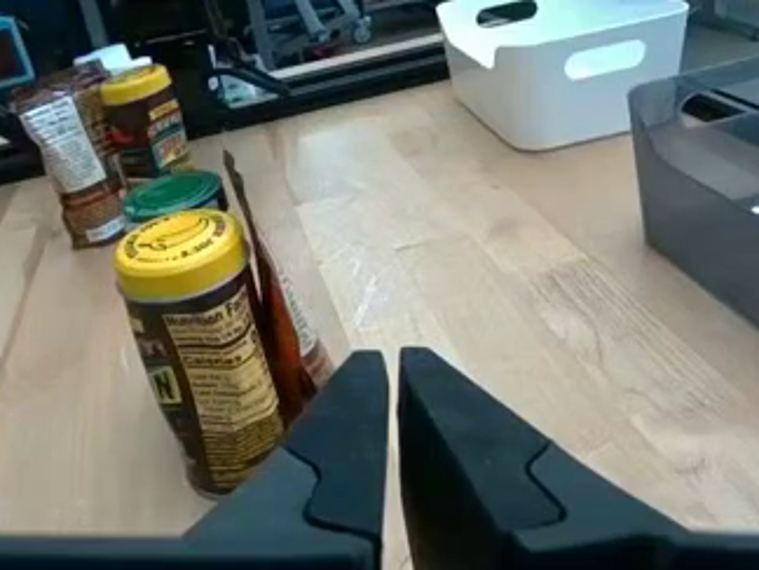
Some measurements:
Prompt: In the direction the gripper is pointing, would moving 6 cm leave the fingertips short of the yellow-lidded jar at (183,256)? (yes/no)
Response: yes

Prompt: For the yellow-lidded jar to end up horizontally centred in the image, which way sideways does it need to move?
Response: right

